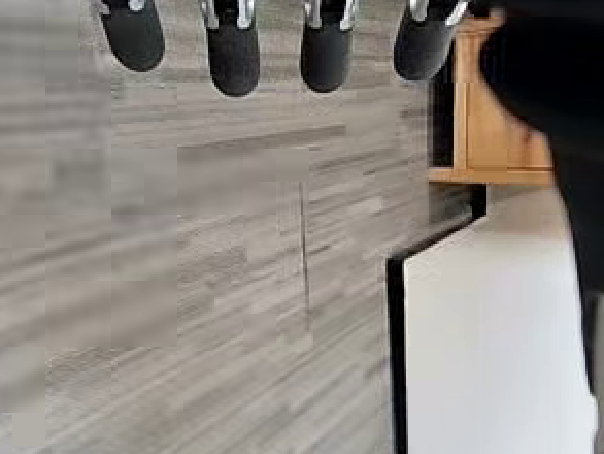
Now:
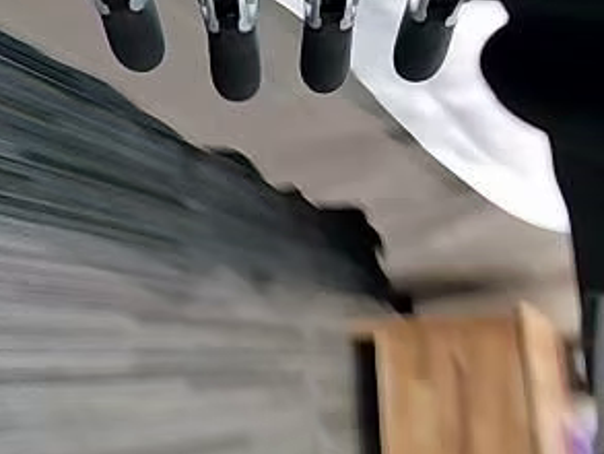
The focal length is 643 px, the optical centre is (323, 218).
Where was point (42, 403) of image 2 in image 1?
[209, 99]
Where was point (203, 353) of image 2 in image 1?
hidden
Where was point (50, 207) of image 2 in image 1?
out of view
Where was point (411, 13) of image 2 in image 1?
on the gripper
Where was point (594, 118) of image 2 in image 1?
on the gripper
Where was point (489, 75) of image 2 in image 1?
on the gripper
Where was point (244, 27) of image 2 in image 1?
on the gripper
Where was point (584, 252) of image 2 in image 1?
on the gripper
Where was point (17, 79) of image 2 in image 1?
out of view
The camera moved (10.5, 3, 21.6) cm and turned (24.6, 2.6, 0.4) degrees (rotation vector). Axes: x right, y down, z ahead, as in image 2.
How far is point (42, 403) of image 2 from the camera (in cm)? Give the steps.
Same point in image 1: (209, 99)
Lens distortion: small
Without the rotation = (209, 99) rotated by (-24.6, -2.6, -0.4) degrees = (176, 381)
Shift in x = 176 - 42 = 134 px
Pixels from centre = 176 - 323 = -147 px
Depth = (focal length * move right - pixels from centre * move ahead) / shift = (643 * 10.5 - (-147) * 21.6) / 134 = (6751.5 - (-3175.2)) / 134 = 9926.7 / 134 = 74.1 cm
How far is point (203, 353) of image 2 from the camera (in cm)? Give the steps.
Same point in image 1: hidden, so can't triangulate
Depth by eye ≈ 97.8 cm
